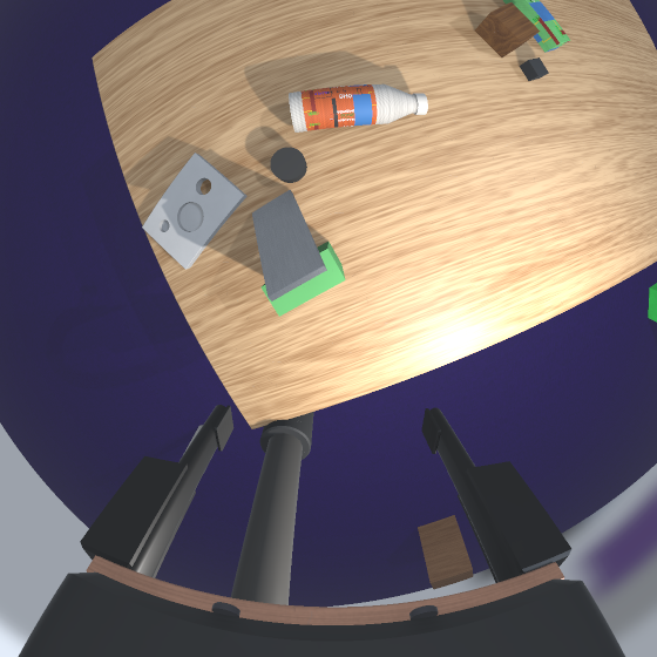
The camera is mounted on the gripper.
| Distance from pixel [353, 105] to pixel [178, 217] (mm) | 273 millimetres |
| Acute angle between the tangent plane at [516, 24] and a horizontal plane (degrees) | 0 degrees |
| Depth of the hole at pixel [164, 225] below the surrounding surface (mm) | 8 millimetres |
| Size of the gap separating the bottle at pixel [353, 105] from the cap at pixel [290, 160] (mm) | 22 millimetres |
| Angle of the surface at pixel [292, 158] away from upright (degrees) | 90 degrees |
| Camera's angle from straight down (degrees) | 21 degrees |
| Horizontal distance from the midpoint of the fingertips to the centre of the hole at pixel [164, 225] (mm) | 248 millimetres |
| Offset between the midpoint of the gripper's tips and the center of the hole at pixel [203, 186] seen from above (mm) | 214 millimetres |
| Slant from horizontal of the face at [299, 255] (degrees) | 54 degrees |
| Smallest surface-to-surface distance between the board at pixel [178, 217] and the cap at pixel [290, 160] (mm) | 48 millimetres |
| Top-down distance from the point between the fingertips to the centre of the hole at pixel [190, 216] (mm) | 211 millimetres |
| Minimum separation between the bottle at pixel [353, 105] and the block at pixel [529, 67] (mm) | 214 millimetres |
